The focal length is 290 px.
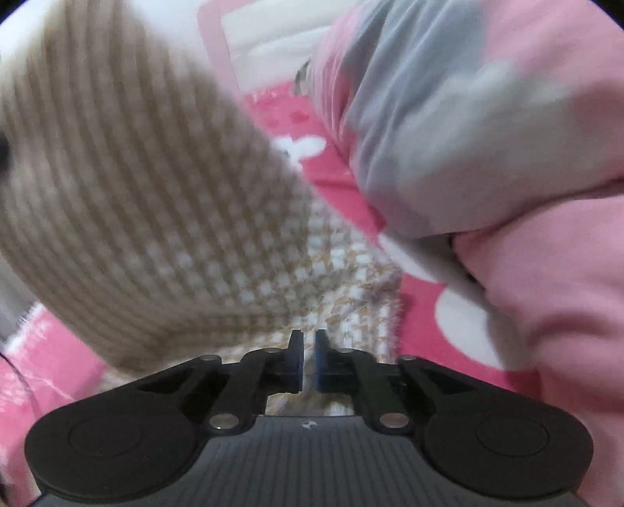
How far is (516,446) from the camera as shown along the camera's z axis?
3.9 centimetres

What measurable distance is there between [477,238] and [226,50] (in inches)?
47.13

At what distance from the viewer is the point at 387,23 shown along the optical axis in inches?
4.81

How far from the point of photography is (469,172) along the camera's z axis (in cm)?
12.0

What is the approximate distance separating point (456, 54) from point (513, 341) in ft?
0.527

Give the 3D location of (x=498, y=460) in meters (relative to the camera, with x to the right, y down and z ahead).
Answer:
(0.036, 0.037, 0.038)

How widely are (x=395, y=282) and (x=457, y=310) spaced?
5.9 cm

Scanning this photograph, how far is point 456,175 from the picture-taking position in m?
0.129

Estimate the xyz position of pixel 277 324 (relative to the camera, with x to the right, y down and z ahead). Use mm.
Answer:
(-18, 31, 157)

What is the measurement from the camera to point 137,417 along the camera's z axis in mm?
49

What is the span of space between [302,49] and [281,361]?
1.084 meters

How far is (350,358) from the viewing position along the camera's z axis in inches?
3.62

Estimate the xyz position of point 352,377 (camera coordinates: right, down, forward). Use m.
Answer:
(0.013, 0.034, 0.086)

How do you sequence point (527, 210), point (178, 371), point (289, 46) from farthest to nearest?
point (289, 46) → point (527, 210) → point (178, 371)

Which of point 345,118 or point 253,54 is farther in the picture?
point 253,54

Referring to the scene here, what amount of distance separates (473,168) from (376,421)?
0.388ft

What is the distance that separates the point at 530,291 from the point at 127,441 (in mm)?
143

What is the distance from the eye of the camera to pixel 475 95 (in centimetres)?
9.0

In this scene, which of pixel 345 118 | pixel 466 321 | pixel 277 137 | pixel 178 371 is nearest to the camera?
pixel 178 371

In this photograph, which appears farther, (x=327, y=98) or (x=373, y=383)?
(x=327, y=98)

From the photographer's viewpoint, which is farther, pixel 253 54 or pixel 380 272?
pixel 253 54

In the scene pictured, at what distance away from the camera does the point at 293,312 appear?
0.515ft

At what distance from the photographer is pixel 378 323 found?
0.141 metres
